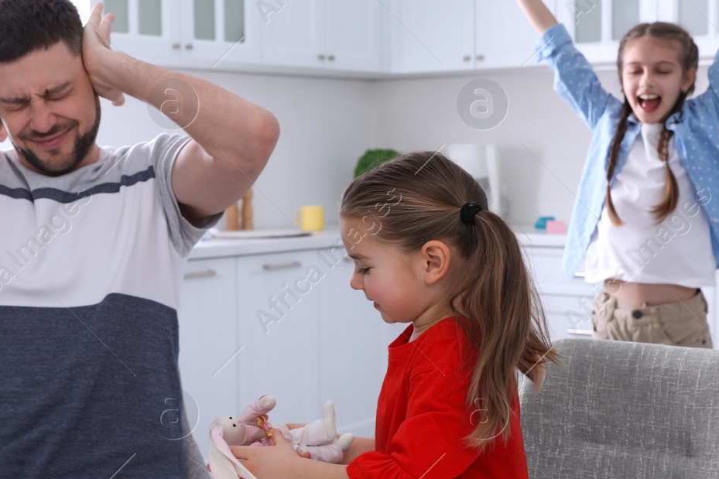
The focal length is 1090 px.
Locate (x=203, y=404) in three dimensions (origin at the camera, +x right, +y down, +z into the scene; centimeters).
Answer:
(-50, 53, 350)

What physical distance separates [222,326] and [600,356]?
7.46 feet

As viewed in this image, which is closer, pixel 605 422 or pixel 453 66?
pixel 605 422

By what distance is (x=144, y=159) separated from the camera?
175 centimetres

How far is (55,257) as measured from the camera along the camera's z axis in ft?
5.41

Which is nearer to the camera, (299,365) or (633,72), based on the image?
(633,72)

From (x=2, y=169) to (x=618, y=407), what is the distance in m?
1.01

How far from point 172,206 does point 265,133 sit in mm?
200

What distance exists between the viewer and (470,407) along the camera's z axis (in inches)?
48.0

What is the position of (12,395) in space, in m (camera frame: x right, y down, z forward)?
(-0.51, 0.23, 1.58)

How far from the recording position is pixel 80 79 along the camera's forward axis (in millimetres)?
1663

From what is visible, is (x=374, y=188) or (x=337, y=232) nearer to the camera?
(x=374, y=188)

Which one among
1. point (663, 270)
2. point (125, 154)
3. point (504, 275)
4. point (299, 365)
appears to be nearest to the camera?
point (504, 275)

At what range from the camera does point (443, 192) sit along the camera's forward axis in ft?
4.53

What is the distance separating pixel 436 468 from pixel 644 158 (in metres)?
1.78

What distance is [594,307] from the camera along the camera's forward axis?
111 inches

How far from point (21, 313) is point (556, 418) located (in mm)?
798

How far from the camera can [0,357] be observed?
5.23 feet

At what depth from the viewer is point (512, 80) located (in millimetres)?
4474

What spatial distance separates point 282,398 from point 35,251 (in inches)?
87.6

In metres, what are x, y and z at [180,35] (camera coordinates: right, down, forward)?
(-0.60, -0.68, 3.66)

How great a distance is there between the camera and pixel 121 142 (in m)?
3.75

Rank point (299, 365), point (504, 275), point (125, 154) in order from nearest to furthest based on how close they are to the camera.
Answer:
point (504, 275), point (125, 154), point (299, 365)
